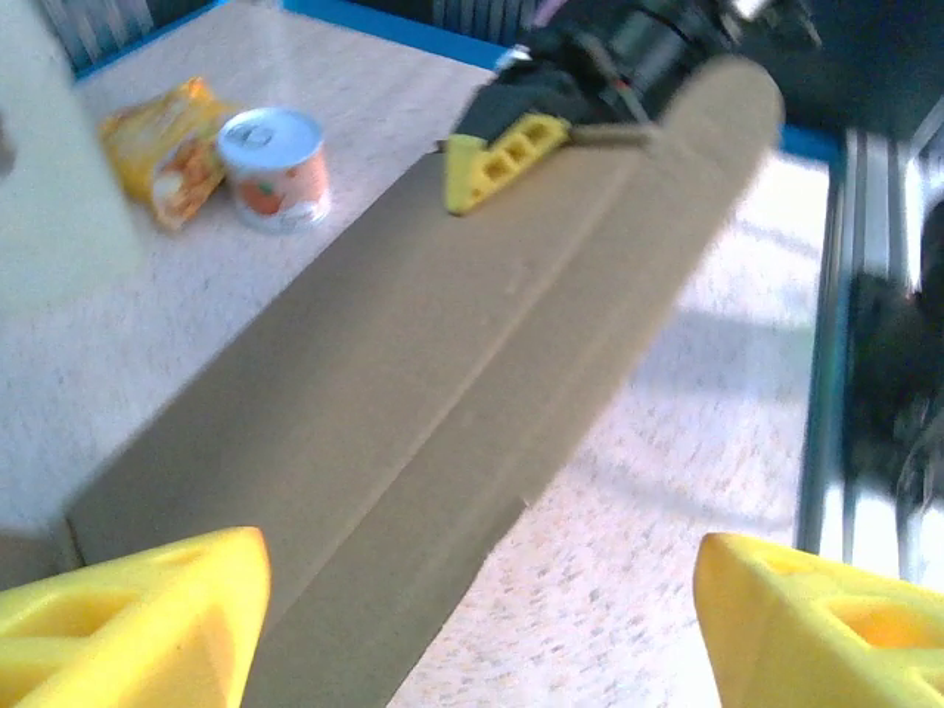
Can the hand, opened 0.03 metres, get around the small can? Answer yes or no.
No
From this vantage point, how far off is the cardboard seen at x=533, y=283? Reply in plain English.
0.208 metres, roughly.
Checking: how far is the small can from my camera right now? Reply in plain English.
Its depth is about 0.415 metres.
